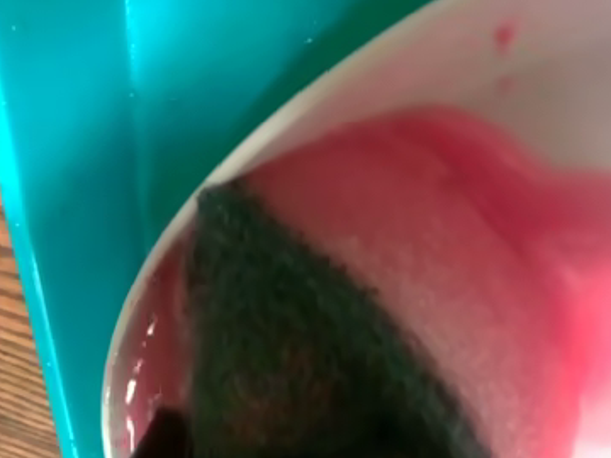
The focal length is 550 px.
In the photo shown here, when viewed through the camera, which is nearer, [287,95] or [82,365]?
[287,95]

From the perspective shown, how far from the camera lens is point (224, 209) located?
0.07 metres

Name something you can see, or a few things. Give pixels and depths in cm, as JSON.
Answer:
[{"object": "dark green sponge", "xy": [304, 363], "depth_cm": 6.7}]

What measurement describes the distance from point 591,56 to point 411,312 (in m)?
0.04

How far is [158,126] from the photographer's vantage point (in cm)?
8.0

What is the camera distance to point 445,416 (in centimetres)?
6.9

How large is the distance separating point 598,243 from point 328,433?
0.136 ft

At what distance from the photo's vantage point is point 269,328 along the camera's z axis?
2.63 inches

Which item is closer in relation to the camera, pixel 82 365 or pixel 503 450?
pixel 503 450

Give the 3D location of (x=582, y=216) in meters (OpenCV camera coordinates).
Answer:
(0.034, -0.002, 0.074)

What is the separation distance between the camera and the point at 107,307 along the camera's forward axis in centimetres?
9.3

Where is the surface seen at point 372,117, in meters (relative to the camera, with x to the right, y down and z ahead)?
(0.008, -0.014, 0.073)

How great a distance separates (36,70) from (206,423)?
0.05m

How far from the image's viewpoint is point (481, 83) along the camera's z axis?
0.07 m

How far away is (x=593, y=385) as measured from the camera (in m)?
0.09

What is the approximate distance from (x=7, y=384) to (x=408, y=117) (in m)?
0.12

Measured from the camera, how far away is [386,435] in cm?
7.0
